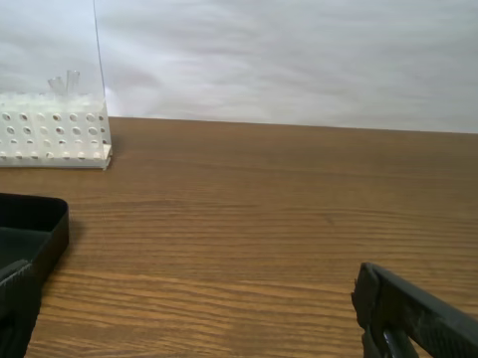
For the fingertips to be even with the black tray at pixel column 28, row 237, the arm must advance 20.2 cm.
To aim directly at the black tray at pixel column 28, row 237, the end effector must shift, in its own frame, down.
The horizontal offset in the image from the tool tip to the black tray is 18.4 cm left.
